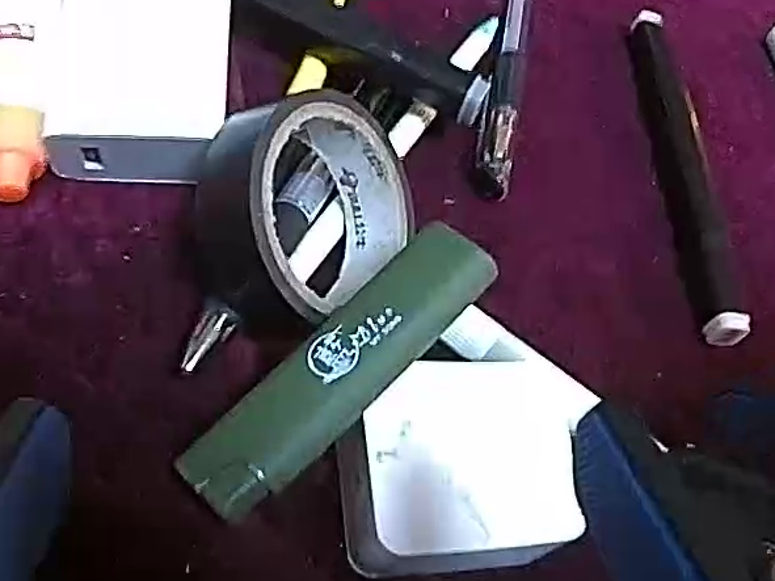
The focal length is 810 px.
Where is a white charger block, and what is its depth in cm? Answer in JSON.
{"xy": [140, 63], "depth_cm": 19.9}
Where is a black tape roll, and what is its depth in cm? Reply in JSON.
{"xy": [249, 270], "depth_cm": 17.1}
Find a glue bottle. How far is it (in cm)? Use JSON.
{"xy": [16, 4], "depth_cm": 20.5}
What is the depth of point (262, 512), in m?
0.166
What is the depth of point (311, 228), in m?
0.208
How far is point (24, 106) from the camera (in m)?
0.192
